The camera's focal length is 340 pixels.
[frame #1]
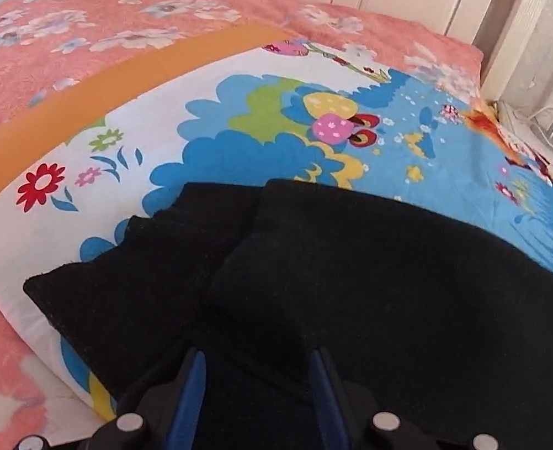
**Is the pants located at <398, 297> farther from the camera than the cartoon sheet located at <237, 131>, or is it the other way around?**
The cartoon sheet.

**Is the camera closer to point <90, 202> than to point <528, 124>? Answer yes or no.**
Yes.

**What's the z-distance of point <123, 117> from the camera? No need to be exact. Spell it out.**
Two hundred sixty-eight millimetres.

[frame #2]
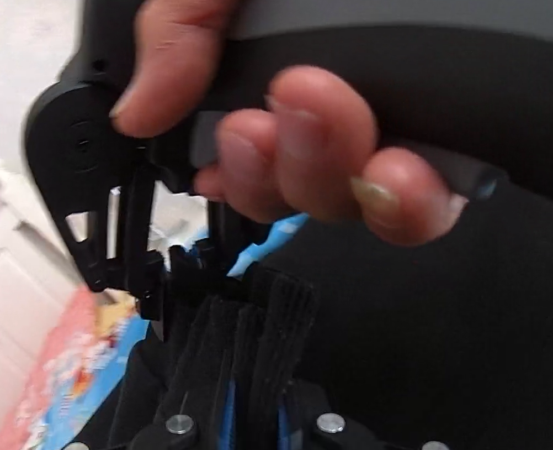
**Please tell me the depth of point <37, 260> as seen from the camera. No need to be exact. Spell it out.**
Eight hundred nineteen millimetres.

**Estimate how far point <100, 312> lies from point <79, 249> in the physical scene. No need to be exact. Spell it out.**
Eight hundred twenty-one millimetres.

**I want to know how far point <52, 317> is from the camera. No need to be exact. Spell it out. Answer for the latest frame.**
Eight hundred fifty-six millimetres.

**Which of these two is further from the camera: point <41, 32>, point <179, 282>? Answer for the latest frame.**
Point <41, 32>.

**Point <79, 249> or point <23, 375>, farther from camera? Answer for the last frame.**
Point <23, 375>.

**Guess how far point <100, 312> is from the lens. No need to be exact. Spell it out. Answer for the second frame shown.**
Eight hundred twenty-two millimetres.

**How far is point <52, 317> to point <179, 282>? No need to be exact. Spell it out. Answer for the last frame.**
Nine hundred seventy-three millimetres.

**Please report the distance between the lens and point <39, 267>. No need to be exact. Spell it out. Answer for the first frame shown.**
One hundred sixty-six millimetres.

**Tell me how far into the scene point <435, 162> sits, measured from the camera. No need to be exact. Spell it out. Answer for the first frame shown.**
Three hundred twenty-seven millimetres.

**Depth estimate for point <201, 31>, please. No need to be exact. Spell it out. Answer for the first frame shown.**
Five hundred nineteen millimetres.

